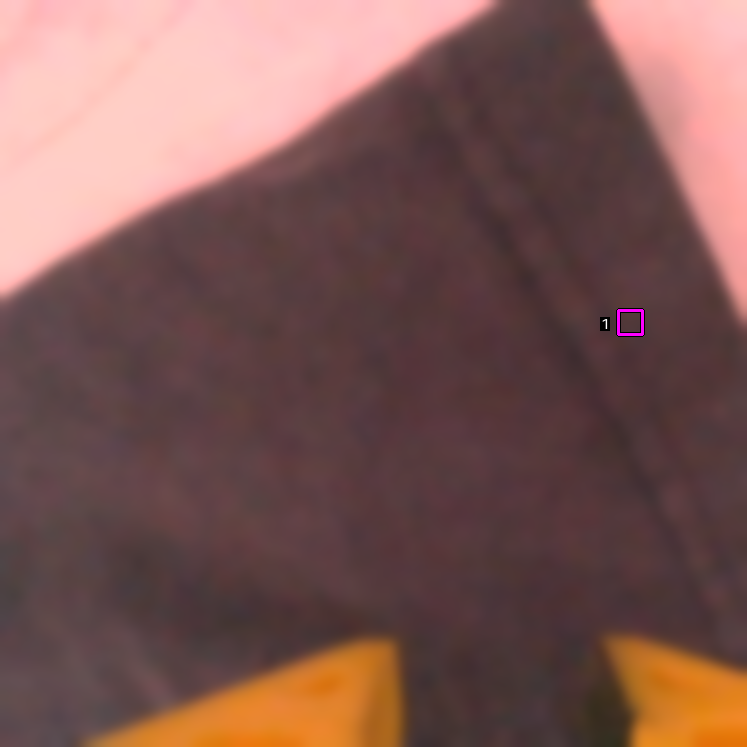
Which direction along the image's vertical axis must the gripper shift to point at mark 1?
Up.
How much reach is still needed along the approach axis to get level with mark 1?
About 3.3 cm.
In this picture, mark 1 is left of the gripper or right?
Right.
